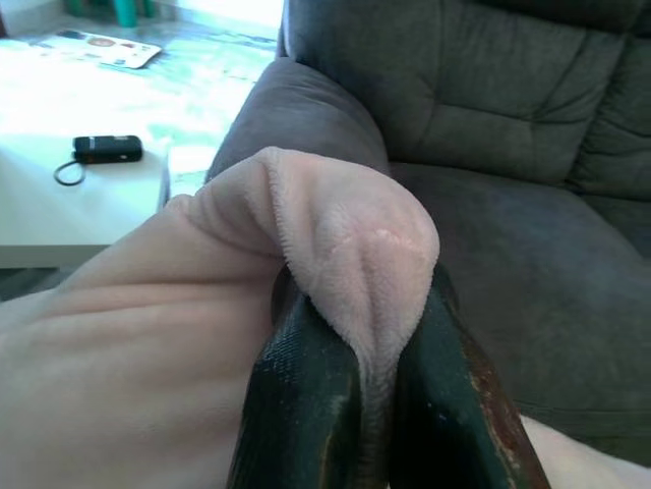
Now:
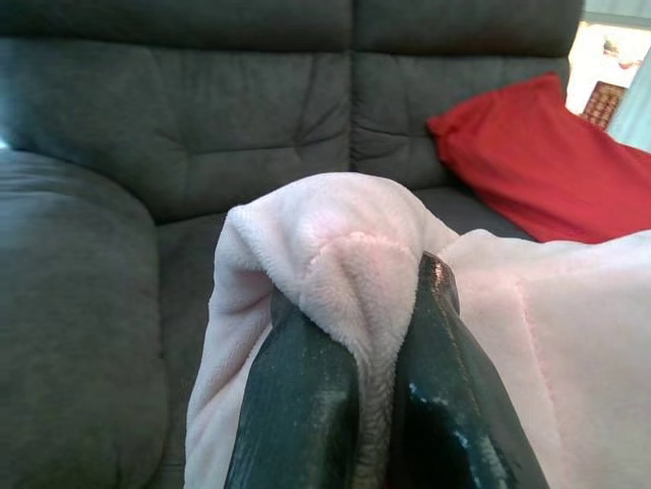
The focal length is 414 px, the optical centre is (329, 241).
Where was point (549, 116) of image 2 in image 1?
out of view
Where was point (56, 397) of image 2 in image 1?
hidden
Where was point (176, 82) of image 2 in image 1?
[450, 30]
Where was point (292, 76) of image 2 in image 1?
[558, 50]
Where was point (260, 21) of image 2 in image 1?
out of view
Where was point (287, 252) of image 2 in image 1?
moved
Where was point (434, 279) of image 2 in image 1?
on the gripper
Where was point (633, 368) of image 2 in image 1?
out of view
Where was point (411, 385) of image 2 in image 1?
on the gripper
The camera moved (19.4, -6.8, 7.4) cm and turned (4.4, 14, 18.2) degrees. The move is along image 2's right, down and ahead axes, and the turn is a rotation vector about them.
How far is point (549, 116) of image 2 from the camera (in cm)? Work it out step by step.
Match in image 1: out of view, so can't triangulate
Estimated depth: about 96.5 cm
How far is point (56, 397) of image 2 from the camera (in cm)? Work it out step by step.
Match in image 1: hidden, so can't triangulate
Estimated depth: about 34.0 cm
